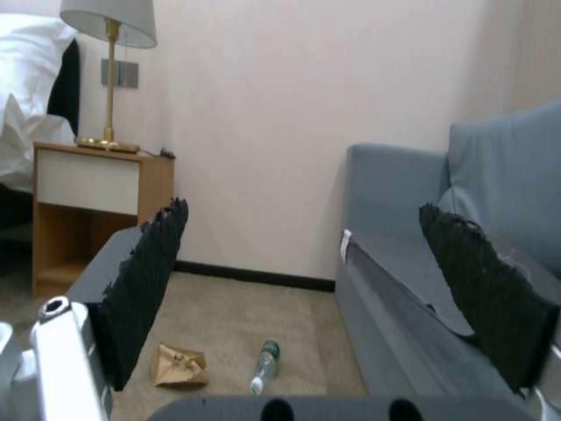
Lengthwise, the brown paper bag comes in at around 156 mm.
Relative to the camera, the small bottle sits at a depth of 830 mm.
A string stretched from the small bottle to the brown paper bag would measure 243 mm.
